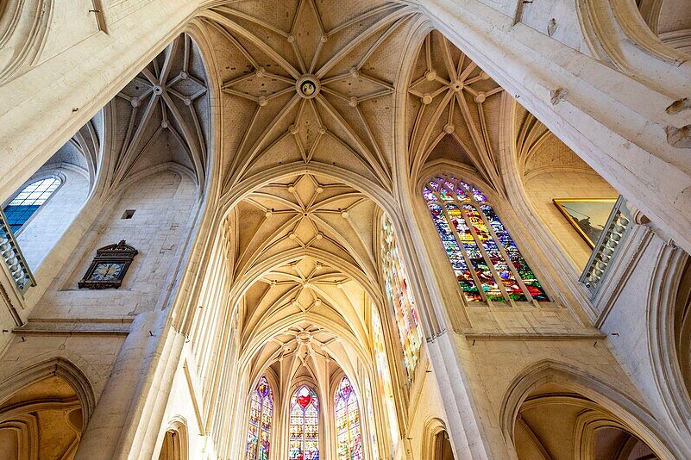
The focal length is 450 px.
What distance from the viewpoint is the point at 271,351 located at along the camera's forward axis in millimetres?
20153

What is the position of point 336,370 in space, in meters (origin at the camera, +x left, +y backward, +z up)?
(0.50, -20.83, -6.52)

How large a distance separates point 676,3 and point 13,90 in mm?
9474

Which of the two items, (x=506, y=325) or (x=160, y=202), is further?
(x=160, y=202)

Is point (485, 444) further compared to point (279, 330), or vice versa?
point (279, 330)

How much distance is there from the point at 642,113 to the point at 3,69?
234 inches

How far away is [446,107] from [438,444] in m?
8.74

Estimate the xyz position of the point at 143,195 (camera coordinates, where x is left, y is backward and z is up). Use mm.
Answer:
(5497, -11814, 924)

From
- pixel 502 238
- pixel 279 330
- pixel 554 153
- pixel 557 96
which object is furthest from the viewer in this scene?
pixel 279 330

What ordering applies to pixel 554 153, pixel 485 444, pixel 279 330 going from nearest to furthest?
pixel 485 444 → pixel 554 153 → pixel 279 330

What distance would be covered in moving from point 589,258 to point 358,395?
39.9 ft

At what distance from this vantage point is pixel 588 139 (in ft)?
15.3

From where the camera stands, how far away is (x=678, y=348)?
718 cm

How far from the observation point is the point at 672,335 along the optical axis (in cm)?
716

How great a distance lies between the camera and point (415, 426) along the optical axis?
10.4 metres

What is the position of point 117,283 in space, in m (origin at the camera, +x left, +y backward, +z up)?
(4.75, -8.95, -1.12)

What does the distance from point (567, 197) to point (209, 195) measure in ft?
29.9

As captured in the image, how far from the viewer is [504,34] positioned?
22.2 feet

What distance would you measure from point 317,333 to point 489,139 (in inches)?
440

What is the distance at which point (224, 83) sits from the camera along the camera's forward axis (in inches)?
494

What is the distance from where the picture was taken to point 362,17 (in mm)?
11979

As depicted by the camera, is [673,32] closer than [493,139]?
Yes

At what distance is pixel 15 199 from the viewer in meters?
10.4
